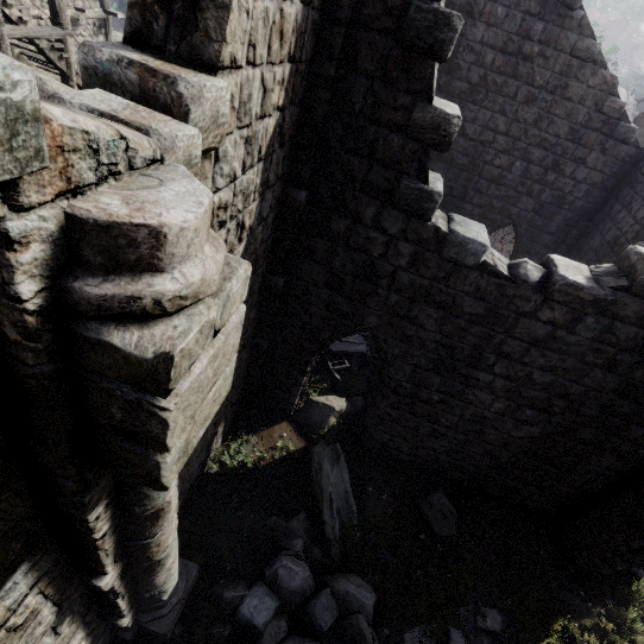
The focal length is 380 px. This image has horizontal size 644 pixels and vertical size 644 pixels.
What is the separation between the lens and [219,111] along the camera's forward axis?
2.80 m

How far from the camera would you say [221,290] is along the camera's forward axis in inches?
81.9

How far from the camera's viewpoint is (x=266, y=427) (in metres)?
9.68

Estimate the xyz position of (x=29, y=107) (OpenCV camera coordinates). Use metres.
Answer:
(-0.89, -0.64, 1.18)

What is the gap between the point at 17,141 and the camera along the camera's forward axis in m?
1.17

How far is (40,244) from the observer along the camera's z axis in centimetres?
140

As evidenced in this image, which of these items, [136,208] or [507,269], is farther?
[507,269]

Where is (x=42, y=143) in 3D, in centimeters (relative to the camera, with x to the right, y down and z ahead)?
(-91, -58, 126)

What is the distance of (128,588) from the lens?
14.1 ft

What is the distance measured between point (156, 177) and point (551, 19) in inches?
567

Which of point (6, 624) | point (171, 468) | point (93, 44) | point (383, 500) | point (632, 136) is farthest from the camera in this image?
point (632, 136)

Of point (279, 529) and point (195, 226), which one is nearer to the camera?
point (195, 226)

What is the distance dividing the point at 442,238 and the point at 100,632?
754cm

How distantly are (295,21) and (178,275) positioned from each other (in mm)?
3591

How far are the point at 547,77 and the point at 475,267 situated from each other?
32.0 ft

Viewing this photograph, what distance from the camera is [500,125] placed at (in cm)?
1308

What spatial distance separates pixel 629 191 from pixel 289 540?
14419mm

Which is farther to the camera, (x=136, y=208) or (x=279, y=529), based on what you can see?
(x=279, y=529)

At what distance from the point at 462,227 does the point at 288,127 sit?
3133 mm

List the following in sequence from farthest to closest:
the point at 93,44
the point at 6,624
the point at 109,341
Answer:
the point at 6,624, the point at 93,44, the point at 109,341

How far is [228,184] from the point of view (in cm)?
374

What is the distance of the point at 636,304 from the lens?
6124 millimetres

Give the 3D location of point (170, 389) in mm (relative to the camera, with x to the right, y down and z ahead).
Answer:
(-712, 319, 1752)
